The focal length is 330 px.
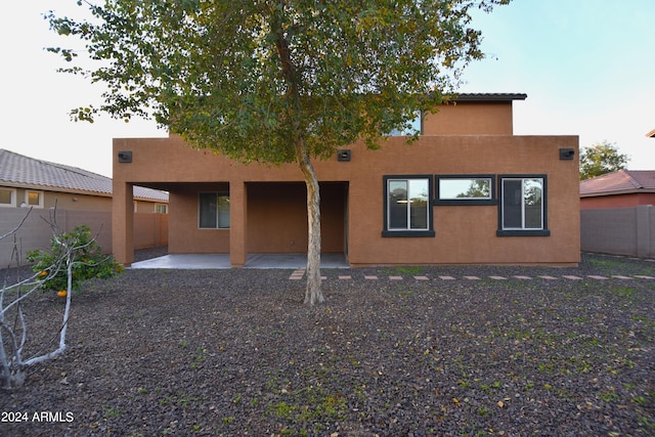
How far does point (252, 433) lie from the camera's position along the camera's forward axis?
223 centimetres

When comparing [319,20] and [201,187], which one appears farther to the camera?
[201,187]

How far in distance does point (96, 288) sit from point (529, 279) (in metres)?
9.50

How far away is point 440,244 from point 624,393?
269 inches

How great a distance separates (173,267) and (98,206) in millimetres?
9734

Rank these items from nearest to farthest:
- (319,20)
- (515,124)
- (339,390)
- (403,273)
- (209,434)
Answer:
1. (209,434)
2. (339,390)
3. (319,20)
4. (403,273)
5. (515,124)

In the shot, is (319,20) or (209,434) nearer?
(209,434)

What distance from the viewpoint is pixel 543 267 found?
9.23 metres

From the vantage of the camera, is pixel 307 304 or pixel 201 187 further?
pixel 201 187

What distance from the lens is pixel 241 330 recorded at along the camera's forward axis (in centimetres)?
421

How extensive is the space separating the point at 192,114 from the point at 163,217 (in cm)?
1434

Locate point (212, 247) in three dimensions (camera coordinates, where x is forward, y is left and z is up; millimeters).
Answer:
(12875, 4520, -1125)

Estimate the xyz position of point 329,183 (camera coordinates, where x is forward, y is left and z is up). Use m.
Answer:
(10.27, -0.05, 1.09)

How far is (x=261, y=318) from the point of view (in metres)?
4.67

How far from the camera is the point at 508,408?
8.18ft

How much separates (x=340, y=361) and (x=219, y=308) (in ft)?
8.81

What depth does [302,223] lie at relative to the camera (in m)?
12.7

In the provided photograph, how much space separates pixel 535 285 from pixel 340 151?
5.76m

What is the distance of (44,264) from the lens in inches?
209

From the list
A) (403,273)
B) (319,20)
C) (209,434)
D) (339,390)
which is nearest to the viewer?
(209,434)

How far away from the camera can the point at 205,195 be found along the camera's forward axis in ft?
42.4

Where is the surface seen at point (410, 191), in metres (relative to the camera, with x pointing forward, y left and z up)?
(9.48, -2.41, 0.77)

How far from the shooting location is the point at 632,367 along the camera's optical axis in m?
3.16
